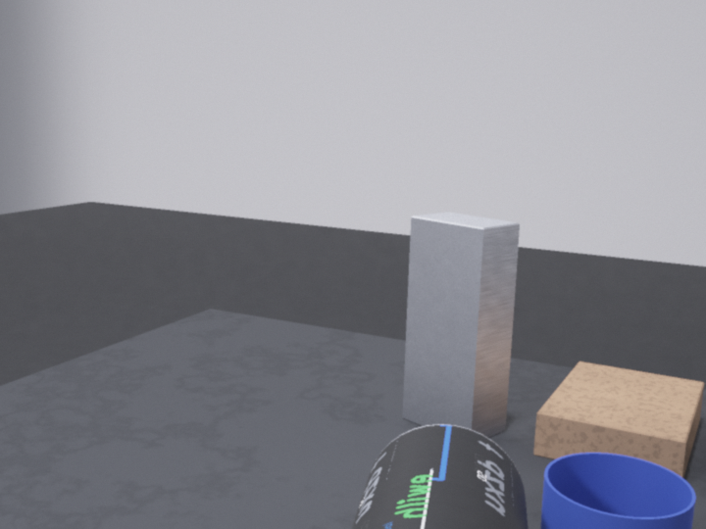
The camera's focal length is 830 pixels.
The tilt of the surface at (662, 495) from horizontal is 90°.
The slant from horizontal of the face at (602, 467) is 90°.
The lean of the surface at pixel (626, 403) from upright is 90°.
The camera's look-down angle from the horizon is 12°.
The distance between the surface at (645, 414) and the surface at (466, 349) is 10.6 centimetres.
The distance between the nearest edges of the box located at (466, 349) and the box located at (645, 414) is 2.4 centimetres.
